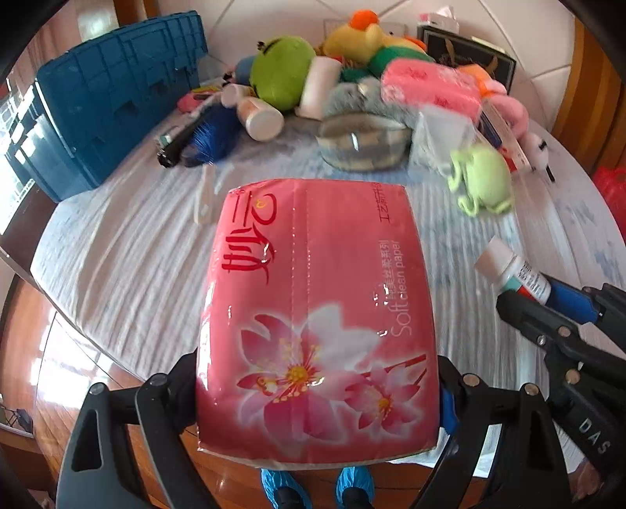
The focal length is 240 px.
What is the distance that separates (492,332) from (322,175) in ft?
0.730

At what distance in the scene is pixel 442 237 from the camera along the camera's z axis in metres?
0.193

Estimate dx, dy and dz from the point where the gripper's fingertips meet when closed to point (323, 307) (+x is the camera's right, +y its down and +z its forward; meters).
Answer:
(0.004, -0.021, -0.055)

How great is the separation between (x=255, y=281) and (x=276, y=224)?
23mm

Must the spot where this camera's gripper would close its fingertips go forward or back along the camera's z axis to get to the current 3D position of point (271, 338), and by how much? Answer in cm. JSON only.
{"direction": "back", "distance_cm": 5.9}

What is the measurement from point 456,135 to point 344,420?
260 millimetres

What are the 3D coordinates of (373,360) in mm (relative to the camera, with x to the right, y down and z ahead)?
(18, 29, 68)

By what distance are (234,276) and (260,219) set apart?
0.078ft

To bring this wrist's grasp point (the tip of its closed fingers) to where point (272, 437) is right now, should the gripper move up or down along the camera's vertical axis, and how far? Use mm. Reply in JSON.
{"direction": "down", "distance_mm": 18}

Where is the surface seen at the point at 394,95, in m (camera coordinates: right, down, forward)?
(0.093, -0.192, 0.213)

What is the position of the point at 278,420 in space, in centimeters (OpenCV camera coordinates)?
(-1.0, 4.7, 6.1)

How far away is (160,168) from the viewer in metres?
0.305

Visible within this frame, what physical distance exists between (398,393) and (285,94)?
1.251ft

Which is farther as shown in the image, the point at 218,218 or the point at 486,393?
the point at 218,218

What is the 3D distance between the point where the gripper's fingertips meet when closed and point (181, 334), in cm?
11.2

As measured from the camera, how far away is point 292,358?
69 millimetres

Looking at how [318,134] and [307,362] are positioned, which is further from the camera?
[318,134]

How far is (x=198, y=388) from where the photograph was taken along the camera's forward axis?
0.066m

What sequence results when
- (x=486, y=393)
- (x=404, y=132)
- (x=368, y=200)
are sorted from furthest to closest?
1. (x=404, y=132)
2. (x=368, y=200)
3. (x=486, y=393)

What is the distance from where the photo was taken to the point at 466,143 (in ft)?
0.619

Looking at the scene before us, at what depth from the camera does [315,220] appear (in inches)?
3.48

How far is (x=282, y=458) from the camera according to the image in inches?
2.20

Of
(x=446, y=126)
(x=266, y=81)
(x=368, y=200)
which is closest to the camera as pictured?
(x=368, y=200)

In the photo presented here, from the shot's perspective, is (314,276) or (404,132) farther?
(404,132)

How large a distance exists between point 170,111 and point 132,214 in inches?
17.05

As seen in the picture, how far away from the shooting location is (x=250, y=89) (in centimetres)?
31.6

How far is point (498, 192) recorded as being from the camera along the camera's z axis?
18.0cm
